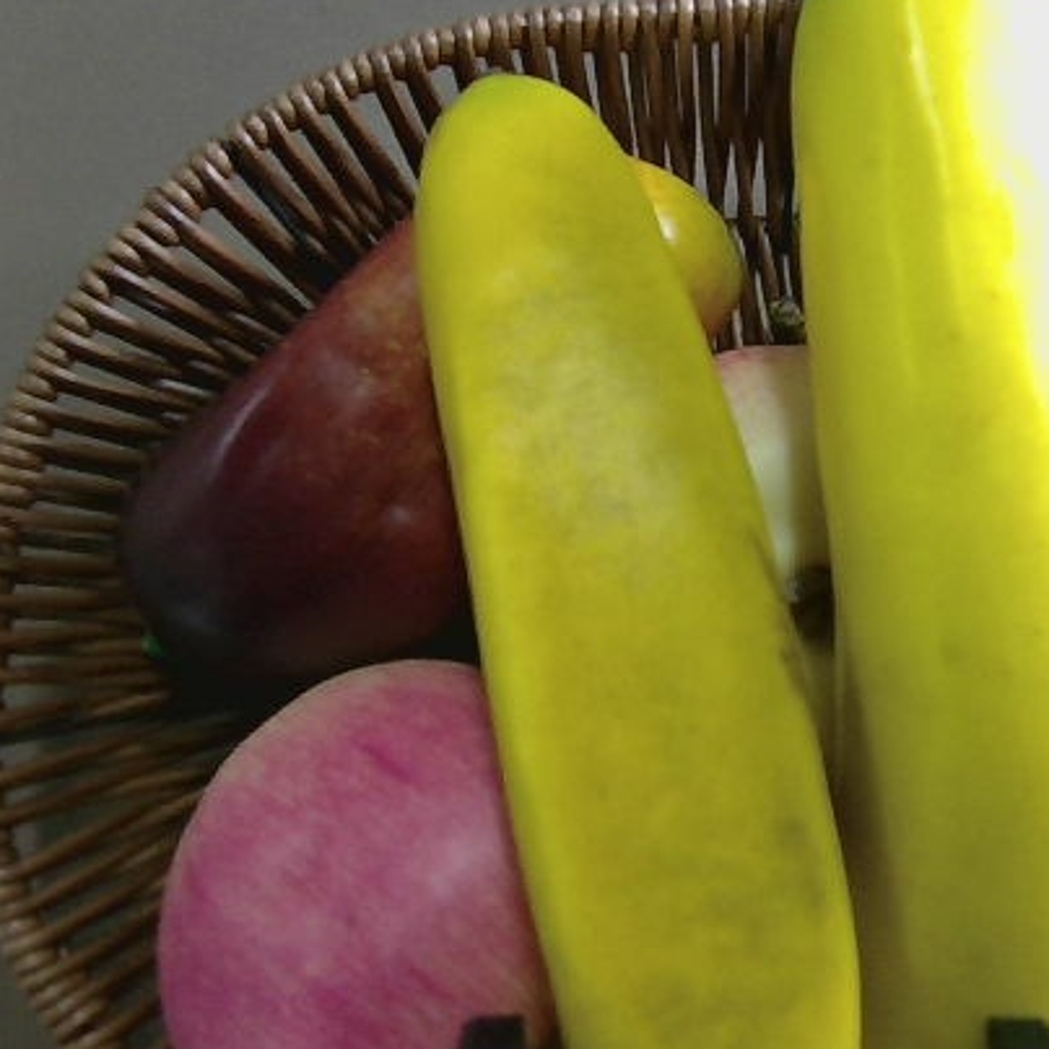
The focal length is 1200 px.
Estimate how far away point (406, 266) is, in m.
0.193
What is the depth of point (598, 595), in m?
0.142
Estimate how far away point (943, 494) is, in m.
0.140
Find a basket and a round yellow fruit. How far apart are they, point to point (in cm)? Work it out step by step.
Basket: pixel (81, 772), depth ≈ 21.6 cm
Round yellow fruit: pixel (694, 227), depth ≈ 20.6 cm
Difference in the image plane ≈ 14.6 cm
Depth difference = 21.6 - 20.6 = 1.0 cm
Straight-line distance = sqrt(difference in the image plane^2 + depth difference^2) = sqrt(14.6^2 + 1.0^2) = 14.6 cm
